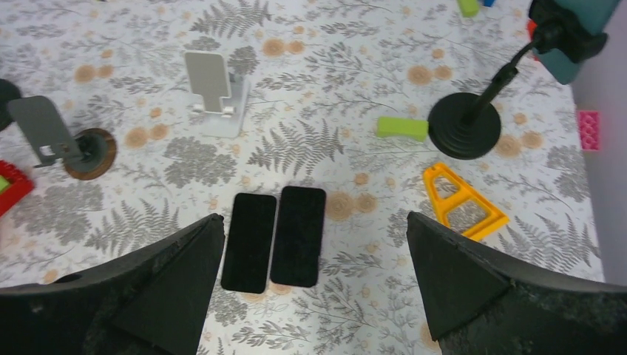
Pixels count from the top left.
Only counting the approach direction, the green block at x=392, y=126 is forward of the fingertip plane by 300 mm.
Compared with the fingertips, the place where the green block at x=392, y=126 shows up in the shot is higher.
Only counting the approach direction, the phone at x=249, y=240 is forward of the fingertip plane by 155 mm.
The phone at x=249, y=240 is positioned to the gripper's left.
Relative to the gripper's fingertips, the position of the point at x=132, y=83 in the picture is higher.
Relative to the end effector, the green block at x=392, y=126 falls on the right.
